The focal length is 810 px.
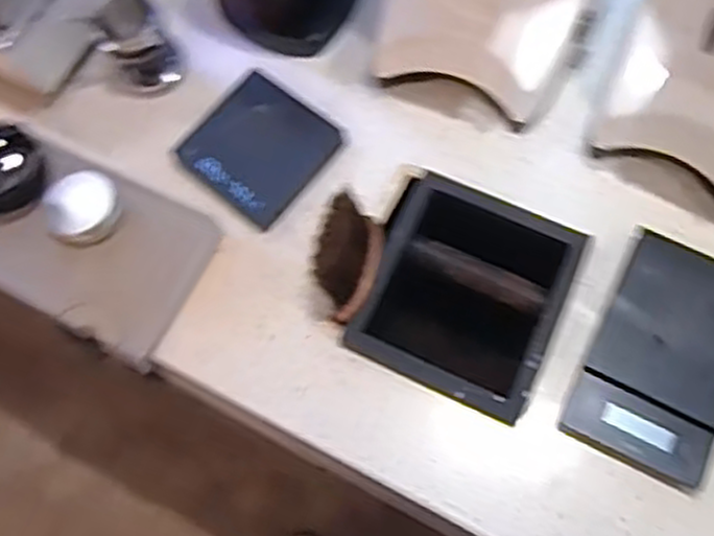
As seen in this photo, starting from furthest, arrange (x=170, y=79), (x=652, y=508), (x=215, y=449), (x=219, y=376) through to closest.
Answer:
(x=215, y=449)
(x=170, y=79)
(x=219, y=376)
(x=652, y=508)

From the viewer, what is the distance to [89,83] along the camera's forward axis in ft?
2.638

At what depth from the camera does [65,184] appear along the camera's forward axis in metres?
0.740

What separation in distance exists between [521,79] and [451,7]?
9.0 cm

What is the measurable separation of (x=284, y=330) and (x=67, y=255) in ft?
0.695

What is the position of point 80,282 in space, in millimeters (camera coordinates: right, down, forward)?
(-249, 11, 749)

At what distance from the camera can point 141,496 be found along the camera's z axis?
140.6 centimetres

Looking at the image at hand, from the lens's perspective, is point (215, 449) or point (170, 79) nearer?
point (170, 79)

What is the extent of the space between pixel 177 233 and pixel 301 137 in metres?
0.145

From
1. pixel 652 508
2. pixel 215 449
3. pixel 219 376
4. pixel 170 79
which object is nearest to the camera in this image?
pixel 652 508

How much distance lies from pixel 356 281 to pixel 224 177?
16.6 cm

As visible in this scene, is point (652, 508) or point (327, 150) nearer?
point (652, 508)

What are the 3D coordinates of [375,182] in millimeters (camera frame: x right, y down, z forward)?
(18, -82, 762)

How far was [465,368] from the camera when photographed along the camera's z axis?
0.811m

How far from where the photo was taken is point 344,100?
783 mm

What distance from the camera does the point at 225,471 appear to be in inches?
55.23

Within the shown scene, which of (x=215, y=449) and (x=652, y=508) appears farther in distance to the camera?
(x=215, y=449)

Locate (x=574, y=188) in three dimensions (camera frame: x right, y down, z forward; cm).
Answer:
(20.4, -7.6, 75.2)

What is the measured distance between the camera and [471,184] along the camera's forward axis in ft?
2.485

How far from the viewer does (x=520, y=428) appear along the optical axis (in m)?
0.687

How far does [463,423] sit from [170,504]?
33.60 inches

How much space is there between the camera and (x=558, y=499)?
2.208 ft

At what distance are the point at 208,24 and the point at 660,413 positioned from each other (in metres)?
0.556
